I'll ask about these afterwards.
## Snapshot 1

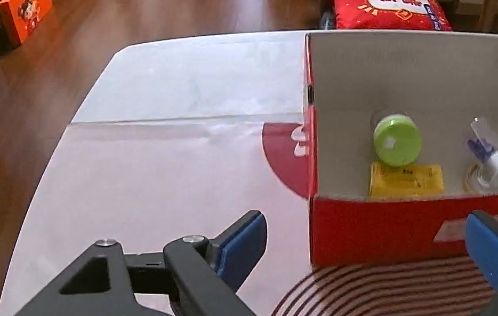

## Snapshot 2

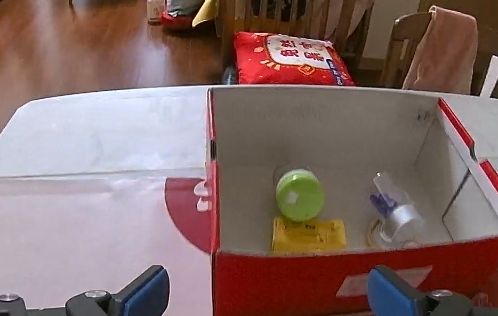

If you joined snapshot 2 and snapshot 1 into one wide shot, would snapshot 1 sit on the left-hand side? yes
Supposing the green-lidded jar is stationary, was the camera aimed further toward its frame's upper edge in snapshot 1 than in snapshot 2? no
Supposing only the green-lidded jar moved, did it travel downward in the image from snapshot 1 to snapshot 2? yes
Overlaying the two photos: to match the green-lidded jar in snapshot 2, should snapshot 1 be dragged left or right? left
